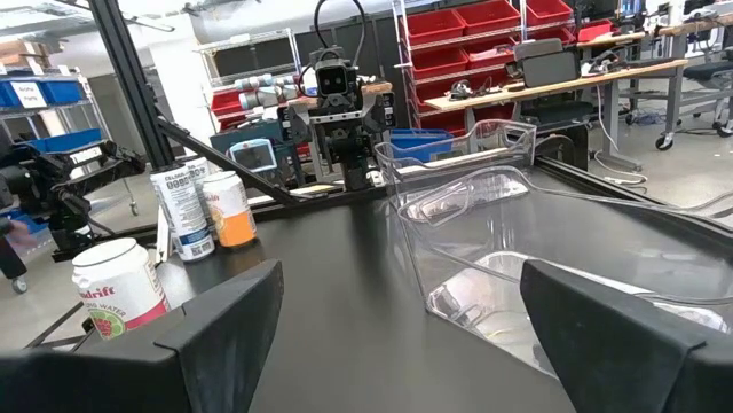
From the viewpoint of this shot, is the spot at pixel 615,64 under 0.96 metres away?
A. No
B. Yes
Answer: A. No
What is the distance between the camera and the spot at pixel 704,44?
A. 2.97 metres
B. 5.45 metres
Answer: A. 2.97 metres
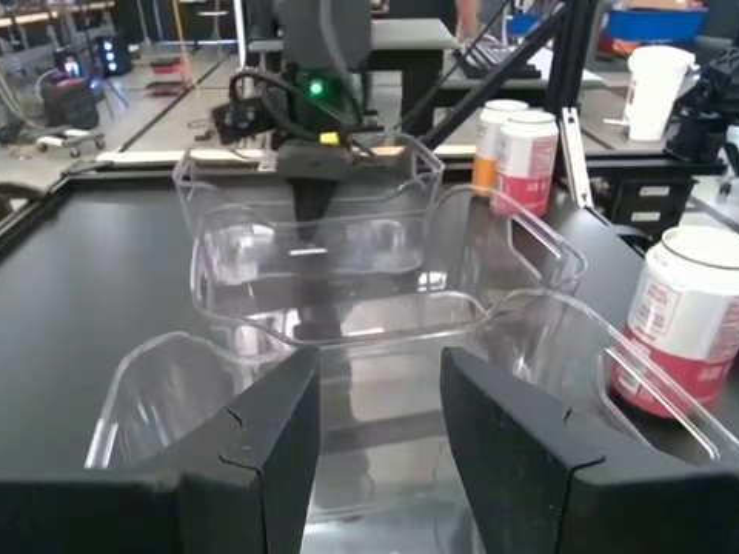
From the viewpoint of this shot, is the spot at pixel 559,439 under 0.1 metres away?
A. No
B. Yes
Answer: B. Yes
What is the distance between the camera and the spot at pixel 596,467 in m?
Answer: 0.06 metres
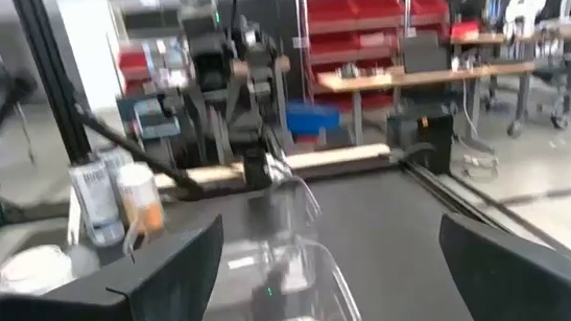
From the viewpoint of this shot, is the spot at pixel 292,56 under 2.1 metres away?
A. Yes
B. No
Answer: B. No
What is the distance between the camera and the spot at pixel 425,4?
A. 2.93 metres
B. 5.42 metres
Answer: A. 2.93 metres
